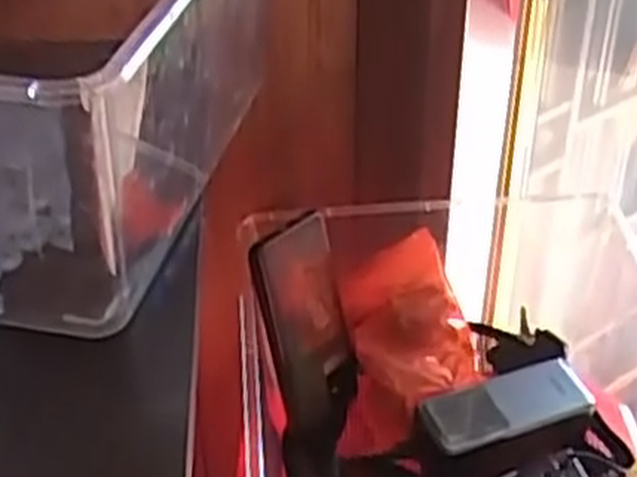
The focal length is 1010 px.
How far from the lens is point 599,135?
0.92m

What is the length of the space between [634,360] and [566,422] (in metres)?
0.52

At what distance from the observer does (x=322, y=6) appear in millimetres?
786

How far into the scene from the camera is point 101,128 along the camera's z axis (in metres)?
0.38

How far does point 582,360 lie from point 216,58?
0.82 meters

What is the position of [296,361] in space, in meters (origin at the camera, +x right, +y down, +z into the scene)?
(-0.016, 0.092, 0.762)

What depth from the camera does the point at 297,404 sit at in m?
0.77

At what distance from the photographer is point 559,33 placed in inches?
31.92

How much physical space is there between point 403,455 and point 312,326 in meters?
0.12

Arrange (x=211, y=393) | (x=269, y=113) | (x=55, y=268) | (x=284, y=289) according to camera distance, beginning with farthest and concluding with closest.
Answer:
(x=211, y=393)
(x=269, y=113)
(x=284, y=289)
(x=55, y=268)

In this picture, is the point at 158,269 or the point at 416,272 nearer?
the point at 158,269

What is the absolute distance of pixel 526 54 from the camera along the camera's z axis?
0.79 metres

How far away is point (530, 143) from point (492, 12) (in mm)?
1777

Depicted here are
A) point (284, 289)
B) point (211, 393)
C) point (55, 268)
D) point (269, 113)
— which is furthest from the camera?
point (211, 393)

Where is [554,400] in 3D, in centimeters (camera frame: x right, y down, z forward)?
(17.8, 12.2, 75.7)

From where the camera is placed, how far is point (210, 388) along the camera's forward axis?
1012 millimetres

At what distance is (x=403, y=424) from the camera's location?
0.78 meters

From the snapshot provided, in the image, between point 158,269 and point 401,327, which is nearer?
point 158,269

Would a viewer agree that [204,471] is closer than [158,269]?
No

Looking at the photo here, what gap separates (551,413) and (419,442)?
0.10m

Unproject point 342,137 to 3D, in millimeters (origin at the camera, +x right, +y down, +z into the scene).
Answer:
(22, -94, 937)

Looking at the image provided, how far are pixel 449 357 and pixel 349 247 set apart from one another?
11.9cm

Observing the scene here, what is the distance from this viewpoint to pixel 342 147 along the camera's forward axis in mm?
957
